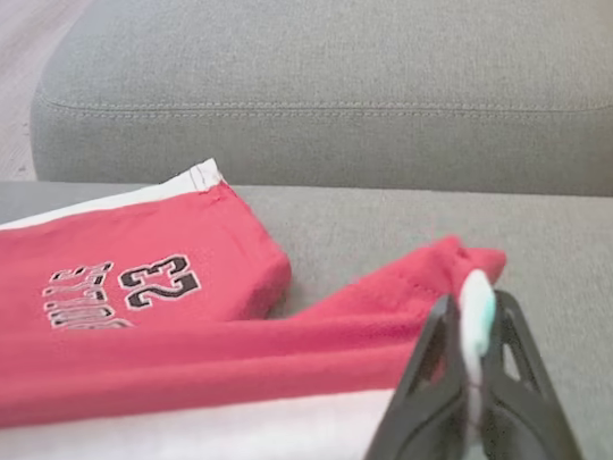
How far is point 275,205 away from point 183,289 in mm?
87

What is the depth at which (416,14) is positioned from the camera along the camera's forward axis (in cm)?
50.0

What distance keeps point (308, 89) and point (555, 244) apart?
0.854 feet

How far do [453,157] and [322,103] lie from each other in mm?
113

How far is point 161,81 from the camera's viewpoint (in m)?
0.506

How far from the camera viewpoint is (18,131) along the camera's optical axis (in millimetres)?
1132

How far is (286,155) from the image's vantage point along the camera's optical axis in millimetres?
485

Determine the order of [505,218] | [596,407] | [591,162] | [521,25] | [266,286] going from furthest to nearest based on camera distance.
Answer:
[521,25] > [591,162] > [505,218] > [266,286] > [596,407]

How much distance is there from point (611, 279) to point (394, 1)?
352 mm

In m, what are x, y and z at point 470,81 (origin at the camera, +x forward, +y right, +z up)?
(0.449, 0.131, 0.123)

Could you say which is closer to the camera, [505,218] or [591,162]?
[505,218]

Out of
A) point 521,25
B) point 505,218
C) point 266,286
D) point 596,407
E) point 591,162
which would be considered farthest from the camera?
point 521,25

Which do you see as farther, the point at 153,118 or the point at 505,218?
the point at 153,118

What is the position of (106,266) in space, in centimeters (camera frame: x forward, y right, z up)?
(30.4, -9.2, -1.8)

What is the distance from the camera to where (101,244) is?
1.053 feet

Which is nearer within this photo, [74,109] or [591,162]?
[591,162]

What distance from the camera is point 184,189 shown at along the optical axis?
0.358m

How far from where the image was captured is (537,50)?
0.456 m

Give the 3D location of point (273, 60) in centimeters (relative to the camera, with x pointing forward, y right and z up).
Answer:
(49.3, -2.4, 13.8)

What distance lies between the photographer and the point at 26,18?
145.5 cm

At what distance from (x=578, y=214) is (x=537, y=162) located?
142mm

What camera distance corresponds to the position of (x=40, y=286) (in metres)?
0.292

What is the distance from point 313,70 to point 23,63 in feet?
3.303
